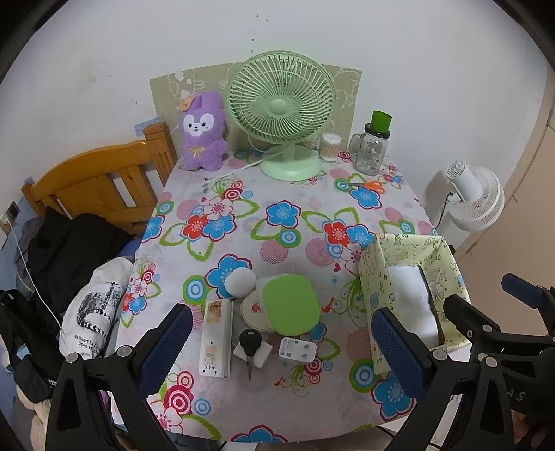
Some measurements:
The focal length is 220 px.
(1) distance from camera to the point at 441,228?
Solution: 105.0 cm.
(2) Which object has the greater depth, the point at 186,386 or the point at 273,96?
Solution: The point at 273,96.
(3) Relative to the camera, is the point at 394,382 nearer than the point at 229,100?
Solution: Yes.
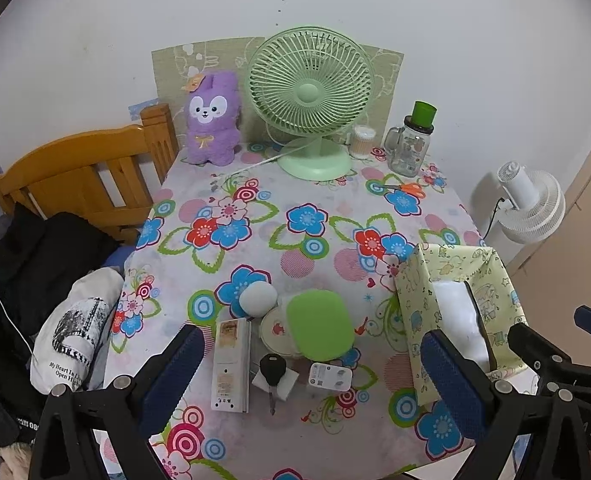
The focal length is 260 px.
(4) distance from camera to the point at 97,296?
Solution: 48.5 cm.
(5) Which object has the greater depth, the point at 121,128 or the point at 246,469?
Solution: The point at 121,128.
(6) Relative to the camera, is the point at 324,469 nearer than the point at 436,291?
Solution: Yes.
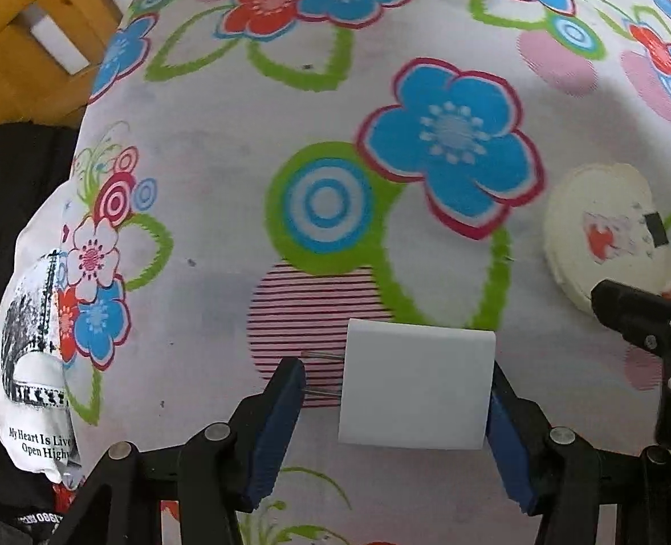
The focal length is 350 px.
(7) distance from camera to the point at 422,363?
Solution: 9.6 cm.
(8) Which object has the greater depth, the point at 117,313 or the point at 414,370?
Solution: The point at 117,313.
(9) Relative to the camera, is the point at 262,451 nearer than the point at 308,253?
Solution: Yes.
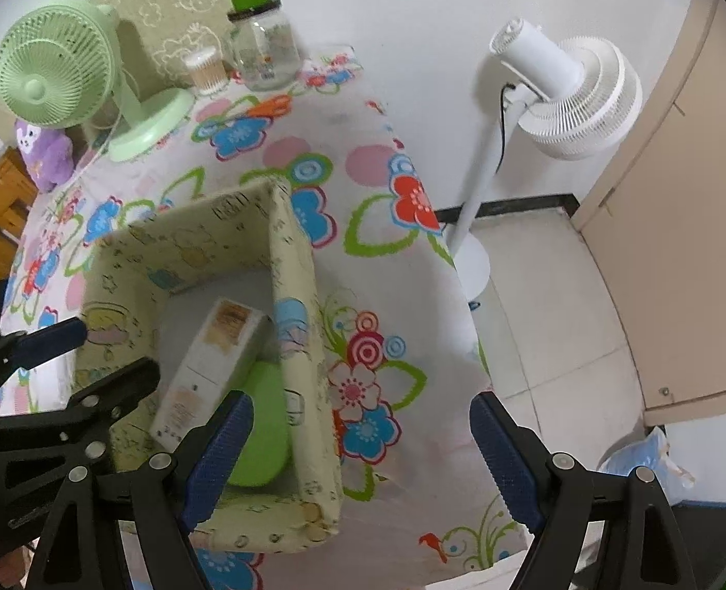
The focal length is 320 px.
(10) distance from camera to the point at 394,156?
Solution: 30.6 cm.
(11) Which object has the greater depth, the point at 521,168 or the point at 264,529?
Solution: The point at 521,168.
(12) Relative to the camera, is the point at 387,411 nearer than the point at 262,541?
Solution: No.
